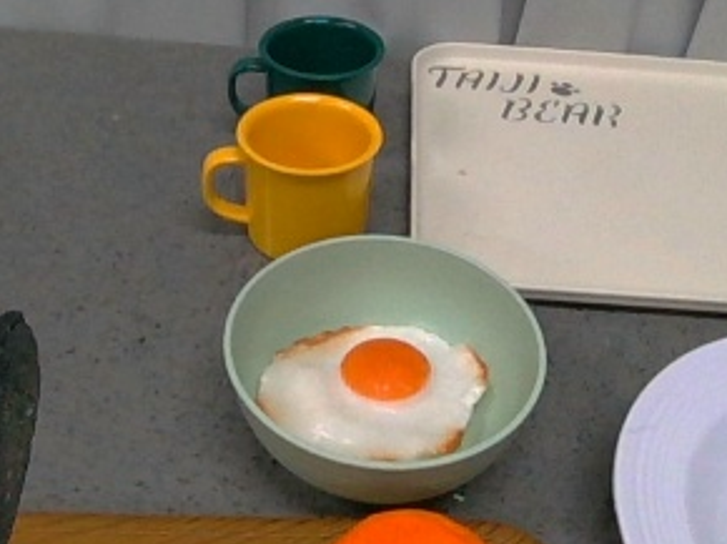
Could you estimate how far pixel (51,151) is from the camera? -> ~24.5 in
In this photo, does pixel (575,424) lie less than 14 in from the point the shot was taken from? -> no
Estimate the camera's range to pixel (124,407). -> ~18.2 in
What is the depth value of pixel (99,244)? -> ~21.8 in
